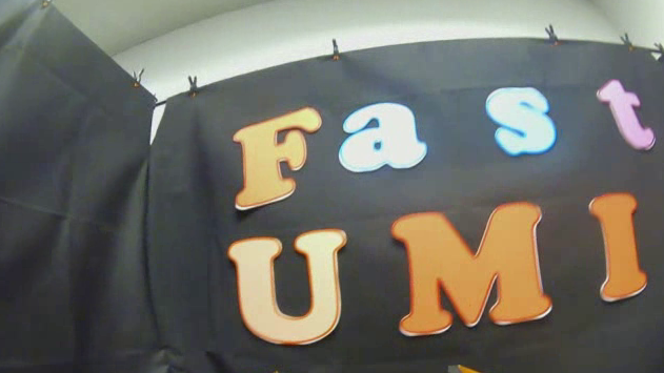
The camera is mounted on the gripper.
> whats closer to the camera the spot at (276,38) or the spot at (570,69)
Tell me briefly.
I'd say the spot at (570,69).
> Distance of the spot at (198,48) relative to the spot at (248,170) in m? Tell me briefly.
Roughly 1.349m.
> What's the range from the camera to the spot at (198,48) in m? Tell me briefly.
The spot at (198,48) sits about 1.723m away.
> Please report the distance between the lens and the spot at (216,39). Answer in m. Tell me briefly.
The depth is 1.715m.
